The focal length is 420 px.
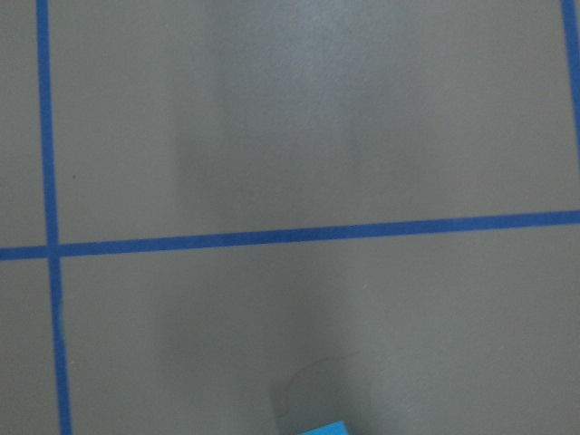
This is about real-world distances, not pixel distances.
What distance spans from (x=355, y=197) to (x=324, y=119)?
0.204ft

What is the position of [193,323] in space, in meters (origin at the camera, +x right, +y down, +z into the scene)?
(-0.074, 0.082, 0.318)

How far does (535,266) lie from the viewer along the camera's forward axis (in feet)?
0.968

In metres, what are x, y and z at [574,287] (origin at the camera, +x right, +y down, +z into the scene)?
(0.199, 0.050, 0.293)

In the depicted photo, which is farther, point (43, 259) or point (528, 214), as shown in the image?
point (43, 259)

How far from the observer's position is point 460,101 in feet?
0.986

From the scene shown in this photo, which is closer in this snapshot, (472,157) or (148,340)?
(472,157)

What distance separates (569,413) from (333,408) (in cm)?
16.6

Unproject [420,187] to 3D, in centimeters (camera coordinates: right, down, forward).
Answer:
(9.5, -2.1, 30.3)

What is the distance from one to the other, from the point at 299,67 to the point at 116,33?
0.482 ft

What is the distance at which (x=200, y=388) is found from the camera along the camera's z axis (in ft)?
1.041

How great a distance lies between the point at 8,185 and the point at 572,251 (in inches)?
16.89

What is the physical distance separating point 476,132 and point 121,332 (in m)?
0.304

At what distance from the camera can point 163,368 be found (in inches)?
12.60

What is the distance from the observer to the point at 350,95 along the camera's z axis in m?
0.308

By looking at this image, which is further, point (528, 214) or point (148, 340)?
point (148, 340)

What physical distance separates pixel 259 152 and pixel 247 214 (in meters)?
0.047

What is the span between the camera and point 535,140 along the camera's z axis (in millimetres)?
295

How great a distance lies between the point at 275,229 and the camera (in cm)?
31.3

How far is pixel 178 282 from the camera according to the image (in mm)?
320

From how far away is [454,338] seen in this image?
0.300m
